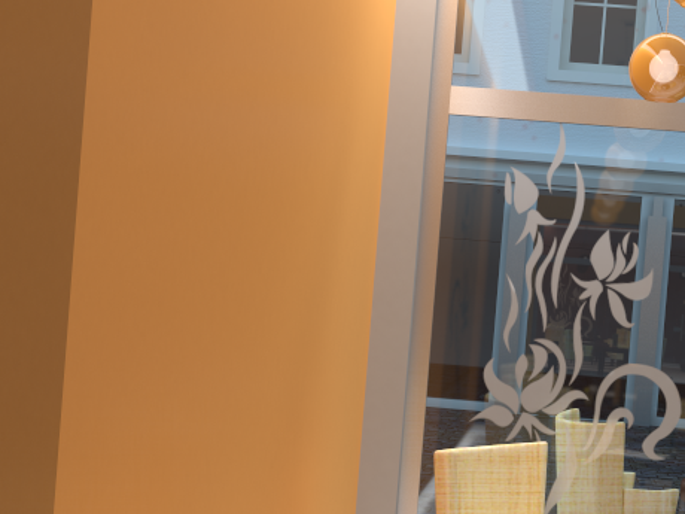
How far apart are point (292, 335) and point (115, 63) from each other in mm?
2088

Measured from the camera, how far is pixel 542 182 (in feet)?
21.6

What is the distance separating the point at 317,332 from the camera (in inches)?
207

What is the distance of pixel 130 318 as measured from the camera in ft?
9.94

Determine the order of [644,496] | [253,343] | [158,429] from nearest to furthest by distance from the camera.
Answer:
[158,429], [253,343], [644,496]

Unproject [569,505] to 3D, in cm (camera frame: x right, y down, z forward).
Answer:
(113, 125, 650)

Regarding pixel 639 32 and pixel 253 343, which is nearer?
pixel 253 343

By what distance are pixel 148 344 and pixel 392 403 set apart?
3.53 m

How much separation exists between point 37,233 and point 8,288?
5.9 inches

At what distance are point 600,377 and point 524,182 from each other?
1.05 metres

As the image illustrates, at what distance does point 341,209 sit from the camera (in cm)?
557

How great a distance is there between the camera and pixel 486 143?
21.8 ft

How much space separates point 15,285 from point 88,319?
37 centimetres

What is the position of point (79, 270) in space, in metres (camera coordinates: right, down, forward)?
(-0.52, 0.03, 2.71)

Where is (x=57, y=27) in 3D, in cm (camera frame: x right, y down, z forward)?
(-52, -42, 252)

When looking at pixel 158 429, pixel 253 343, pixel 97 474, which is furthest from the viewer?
pixel 253 343

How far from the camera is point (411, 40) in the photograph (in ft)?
21.8

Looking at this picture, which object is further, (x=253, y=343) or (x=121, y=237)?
(x=253, y=343)

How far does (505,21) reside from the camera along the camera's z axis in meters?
6.64

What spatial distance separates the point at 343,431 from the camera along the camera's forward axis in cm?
604

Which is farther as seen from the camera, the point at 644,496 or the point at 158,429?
the point at 644,496

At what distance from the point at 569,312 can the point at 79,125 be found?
425 centimetres

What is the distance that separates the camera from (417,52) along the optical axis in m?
6.63
